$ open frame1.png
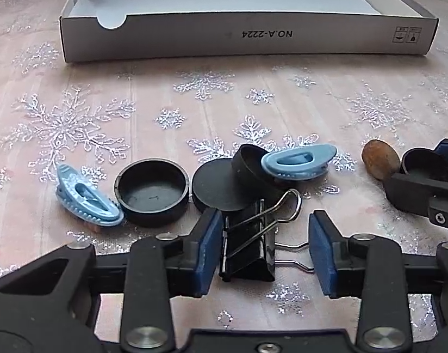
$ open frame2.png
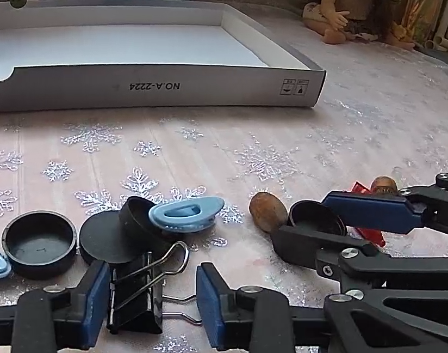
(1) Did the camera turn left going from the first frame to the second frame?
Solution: No
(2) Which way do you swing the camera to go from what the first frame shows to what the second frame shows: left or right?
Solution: Right
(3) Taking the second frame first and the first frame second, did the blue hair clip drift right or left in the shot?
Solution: Right
